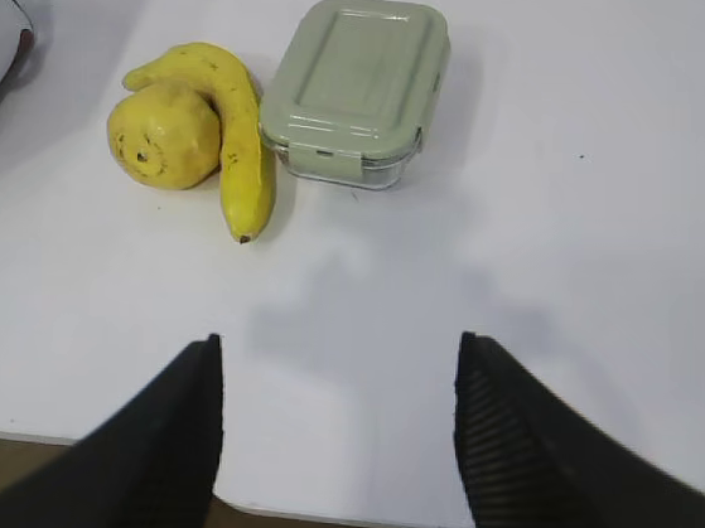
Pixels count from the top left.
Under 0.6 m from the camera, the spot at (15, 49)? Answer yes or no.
yes

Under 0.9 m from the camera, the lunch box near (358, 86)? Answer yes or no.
yes

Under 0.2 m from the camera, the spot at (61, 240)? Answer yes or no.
no

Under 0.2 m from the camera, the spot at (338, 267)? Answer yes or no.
no

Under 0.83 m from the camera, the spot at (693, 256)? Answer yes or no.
yes

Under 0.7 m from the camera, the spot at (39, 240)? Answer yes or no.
yes

